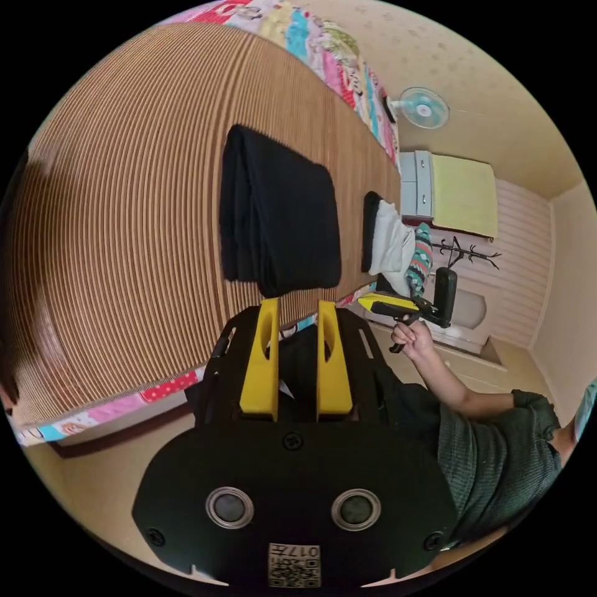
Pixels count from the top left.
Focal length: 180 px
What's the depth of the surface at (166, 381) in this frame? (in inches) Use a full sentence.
The z-distance from the camera to the surface at (166, 381) is 9.2 inches.
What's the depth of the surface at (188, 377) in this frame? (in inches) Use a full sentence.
The z-distance from the camera to the surface at (188, 377) is 10.5 inches.
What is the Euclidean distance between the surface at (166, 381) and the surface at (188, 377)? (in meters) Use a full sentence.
The real-world distance between the surface at (166, 381) and the surface at (188, 377) is approximately 0.044 meters.
